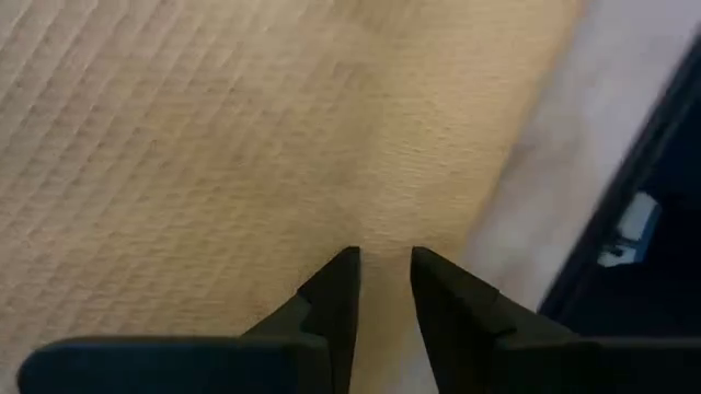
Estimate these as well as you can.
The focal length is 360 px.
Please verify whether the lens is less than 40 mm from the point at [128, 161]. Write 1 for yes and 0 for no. 0
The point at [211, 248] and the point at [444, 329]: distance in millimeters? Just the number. 64
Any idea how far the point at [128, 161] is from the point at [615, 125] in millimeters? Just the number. 177
